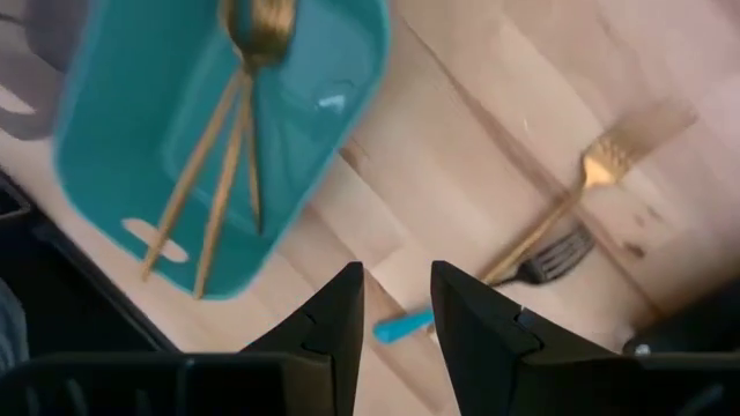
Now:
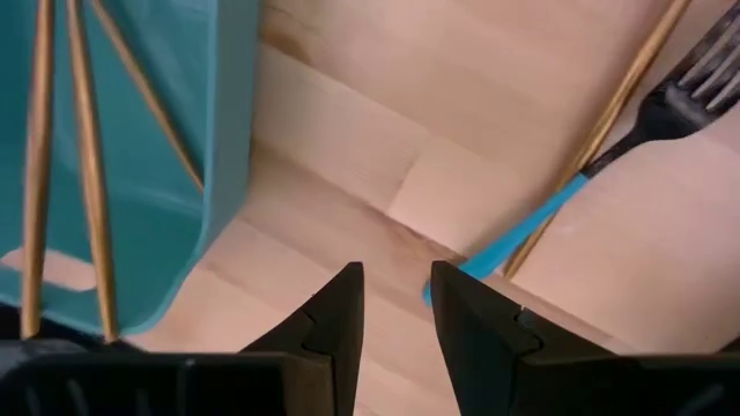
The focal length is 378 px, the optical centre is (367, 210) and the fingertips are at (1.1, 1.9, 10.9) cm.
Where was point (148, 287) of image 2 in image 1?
[227, 272]
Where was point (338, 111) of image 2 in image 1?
[364, 204]
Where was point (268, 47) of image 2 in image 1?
[340, 156]
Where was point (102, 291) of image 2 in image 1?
[203, 266]
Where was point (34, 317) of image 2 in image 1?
[147, 272]
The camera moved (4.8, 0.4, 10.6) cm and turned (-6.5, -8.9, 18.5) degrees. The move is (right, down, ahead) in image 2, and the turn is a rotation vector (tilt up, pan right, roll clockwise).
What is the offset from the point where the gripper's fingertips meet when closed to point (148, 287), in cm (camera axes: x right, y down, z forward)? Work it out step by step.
Match in image 1: (227, 272)
Lens distortion: small
With the camera's turn undone = (227, 272) rotated by (6.5, 8.9, -18.5) degrees = (310, 257)
Parallax in x = 310 - 148 = 162 px
Pixels from centre = 310 - 367 = -57 px
Depth = (focal length * move right - pixels from centre * move ahead) / parallax = (378 * 4.8 - (-57) * 10.6) / 162 = (1814.4 - (-604.2)) / 162 = 2418.6 / 162 = 14.9 cm
Right of the camera = (x - centre x) * depth / focal length = (148 - 367) * 14.9 / 378 = -8.6 cm
Down from the camera = (y - centre y) * depth / focal length = (287 - 210) * 14.9 / 378 = 3.0 cm
Offset = (right, down, depth) - fingertips = (-8.6, 3.0, 14.9) - (1.1, 1.9, 10.9) = (-9.7, 1.1, 4.0) cm
If I closed now, would that point be between the fingertips? no
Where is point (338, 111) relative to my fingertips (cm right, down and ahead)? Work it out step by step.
Match in image 1: (364, 204)
Lens distortion: small
With the camera's turn undone = (364, 204) rotated by (6.5, 8.9, -18.5) degrees = (414, 153)
Parallax in x = 414 - 338 = 76 px
Pixels from centre = 414 - 367 = 47 px
Depth = (focal length * move right - pixels from centre * move ahead) / parallax = (378 * 4.8 - 47 * 10.6) / 76 = (1814.4 - 498.2) / 76 = 1316.2 / 76 = 17.3 cm
Right of the camera = (x - centre x) * depth / focal length = (338 - 367) * 17.3 / 378 = -1.3 cm
Down from the camera = (y - centre y) * depth / focal length = (111 - 210) * 17.3 / 378 = -4.5 cm
Offset = (right, down, depth) - fingertips = (-1.3, -4.5, 17.3) - (1.1, 1.9, 10.9) = (-2.4, -6.4, 6.4) cm
If I closed now, would that point be between the fingertips? no
